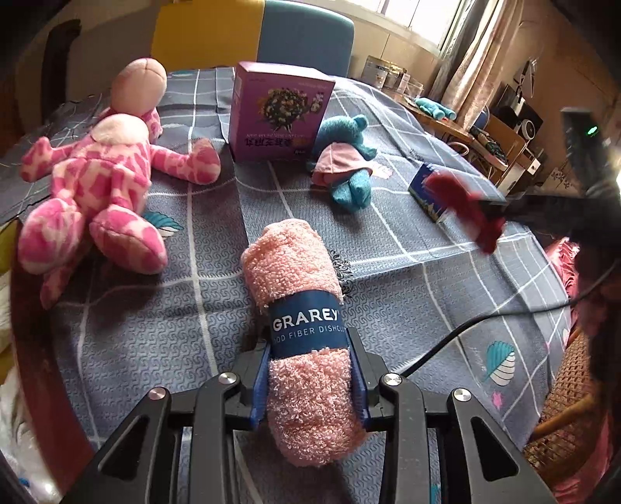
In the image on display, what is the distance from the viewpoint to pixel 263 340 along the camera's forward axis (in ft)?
0.345

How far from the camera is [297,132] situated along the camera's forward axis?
9.88 inches

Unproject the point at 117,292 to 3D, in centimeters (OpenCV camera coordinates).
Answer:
(-14.1, 1.6, 13.4)

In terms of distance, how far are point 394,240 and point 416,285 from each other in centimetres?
5.8

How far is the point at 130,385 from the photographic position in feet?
0.337

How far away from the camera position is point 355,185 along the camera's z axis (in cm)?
22.6

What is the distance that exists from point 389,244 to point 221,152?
0.222 metres

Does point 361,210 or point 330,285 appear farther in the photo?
point 361,210

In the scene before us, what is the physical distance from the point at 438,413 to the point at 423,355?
0.114 metres

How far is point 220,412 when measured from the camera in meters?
0.060

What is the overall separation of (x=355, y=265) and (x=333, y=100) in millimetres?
436

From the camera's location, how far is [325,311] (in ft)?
0.341

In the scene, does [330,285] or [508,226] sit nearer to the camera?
[330,285]

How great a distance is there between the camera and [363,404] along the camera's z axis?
0.072 metres

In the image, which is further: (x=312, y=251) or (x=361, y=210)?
(x=361, y=210)

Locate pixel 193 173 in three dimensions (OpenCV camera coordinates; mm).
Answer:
(-113, -96, 201)

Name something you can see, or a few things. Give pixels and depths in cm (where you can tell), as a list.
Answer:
- black cable (452, 334)
- purple box (278, 116): 22.1 cm
- red cloth (462, 209)
- pink dress (346, 166): 24.5 cm
- pink spotted plush (97, 182)
- rolled pink towel (291, 263): 11.4 cm

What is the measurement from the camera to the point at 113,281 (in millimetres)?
137
